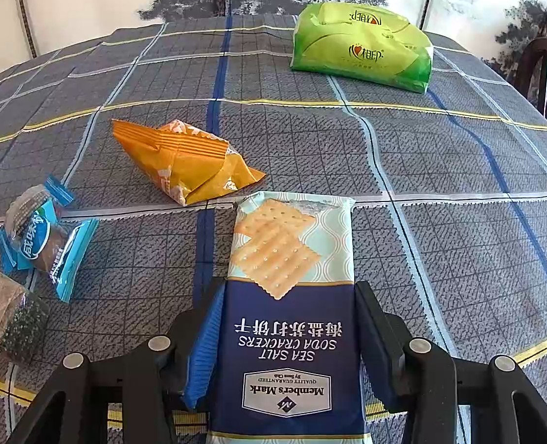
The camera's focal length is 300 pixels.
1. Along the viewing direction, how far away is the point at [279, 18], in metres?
0.383
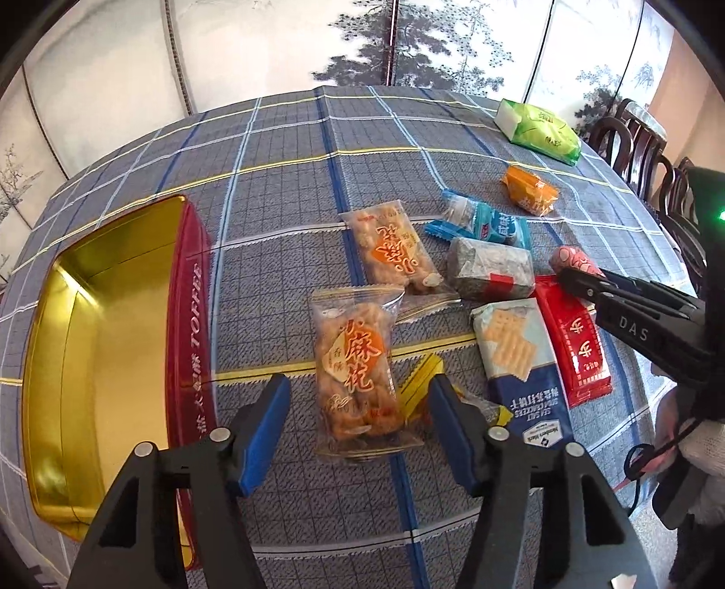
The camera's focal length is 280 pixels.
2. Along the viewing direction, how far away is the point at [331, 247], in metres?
0.204
